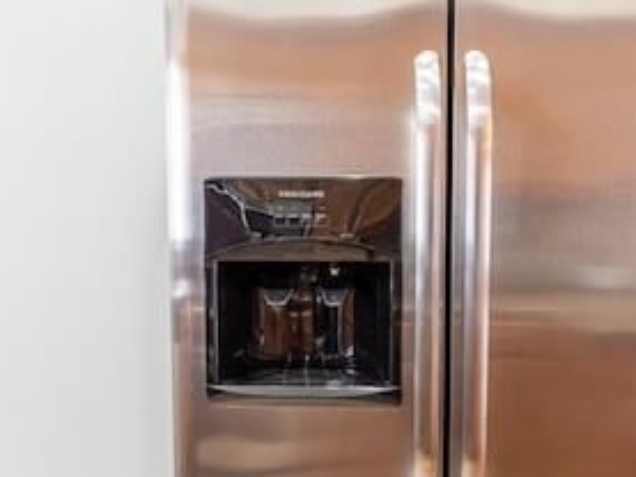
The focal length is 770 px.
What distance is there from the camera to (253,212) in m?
1.02

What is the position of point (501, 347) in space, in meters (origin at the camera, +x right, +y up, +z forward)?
(0.24, -0.14, 0.99)

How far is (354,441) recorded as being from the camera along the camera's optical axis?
3.38 feet

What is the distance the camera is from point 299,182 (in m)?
1.01

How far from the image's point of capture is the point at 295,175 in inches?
39.8

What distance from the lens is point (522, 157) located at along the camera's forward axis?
3.23 ft

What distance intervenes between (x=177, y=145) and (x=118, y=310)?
48 cm

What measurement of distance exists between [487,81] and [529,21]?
0.09 metres

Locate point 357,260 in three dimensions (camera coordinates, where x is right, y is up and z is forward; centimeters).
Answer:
(5, -3, 101)

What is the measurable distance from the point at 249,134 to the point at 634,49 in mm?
504

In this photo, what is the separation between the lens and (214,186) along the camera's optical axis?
1.02 m

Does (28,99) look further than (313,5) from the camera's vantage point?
Yes

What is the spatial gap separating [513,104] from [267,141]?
32 centimetres

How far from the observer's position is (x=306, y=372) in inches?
42.3

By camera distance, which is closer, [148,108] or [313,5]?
[313,5]

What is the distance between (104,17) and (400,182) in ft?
2.25

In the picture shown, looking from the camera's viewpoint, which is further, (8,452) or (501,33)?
(8,452)

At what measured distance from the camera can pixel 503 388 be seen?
3.27 ft

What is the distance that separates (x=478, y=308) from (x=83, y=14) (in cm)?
87

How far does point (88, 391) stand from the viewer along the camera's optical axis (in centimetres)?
141

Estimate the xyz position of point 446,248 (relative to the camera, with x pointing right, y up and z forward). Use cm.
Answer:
(17, -1, 99)
